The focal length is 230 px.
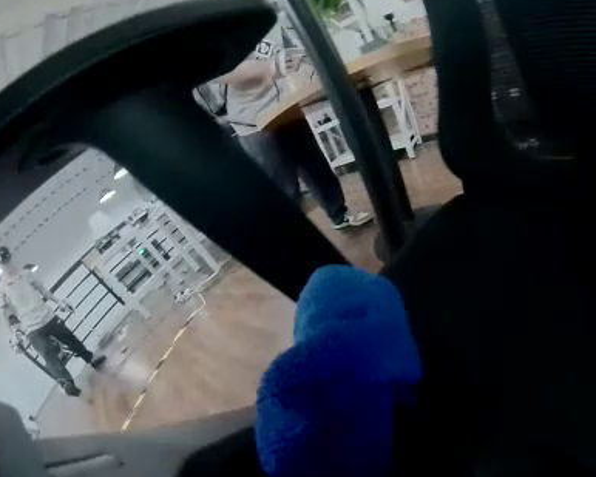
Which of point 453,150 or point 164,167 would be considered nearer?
point 164,167

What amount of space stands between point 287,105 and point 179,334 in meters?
1.519

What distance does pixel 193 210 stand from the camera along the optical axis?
127 mm

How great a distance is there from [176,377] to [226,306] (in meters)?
0.510

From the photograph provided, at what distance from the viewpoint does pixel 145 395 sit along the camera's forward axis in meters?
1.068

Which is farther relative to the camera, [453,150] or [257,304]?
[257,304]

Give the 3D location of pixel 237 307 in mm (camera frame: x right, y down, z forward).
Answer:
(-368, 400, 1335)

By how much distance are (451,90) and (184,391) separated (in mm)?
1350

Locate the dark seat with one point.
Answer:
(562, 352)

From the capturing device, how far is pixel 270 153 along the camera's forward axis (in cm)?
107.3

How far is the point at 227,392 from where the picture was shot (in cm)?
81.2

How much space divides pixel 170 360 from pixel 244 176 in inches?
60.49

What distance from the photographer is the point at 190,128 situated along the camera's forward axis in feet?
0.392

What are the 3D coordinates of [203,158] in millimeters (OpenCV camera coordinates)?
(-51, -44, 124)

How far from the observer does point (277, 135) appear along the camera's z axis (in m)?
1.045

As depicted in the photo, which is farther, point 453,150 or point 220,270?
point 220,270

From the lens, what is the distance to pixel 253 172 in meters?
0.139

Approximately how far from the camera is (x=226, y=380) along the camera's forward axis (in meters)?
0.875
